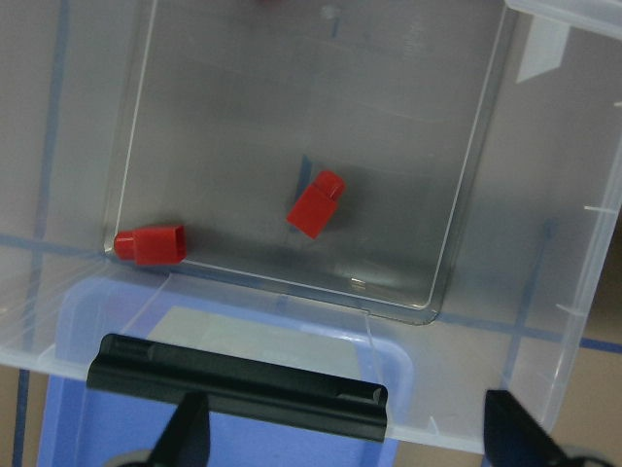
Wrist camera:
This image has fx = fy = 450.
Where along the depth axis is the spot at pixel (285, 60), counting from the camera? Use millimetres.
406 millimetres
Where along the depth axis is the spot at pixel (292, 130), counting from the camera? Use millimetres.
415 millimetres
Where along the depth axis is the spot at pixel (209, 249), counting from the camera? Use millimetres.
427 millimetres
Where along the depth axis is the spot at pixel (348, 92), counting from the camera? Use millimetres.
412 millimetres
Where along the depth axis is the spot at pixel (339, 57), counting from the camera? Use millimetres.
407 millimetres
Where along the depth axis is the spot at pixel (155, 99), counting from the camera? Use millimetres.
408 millimetres
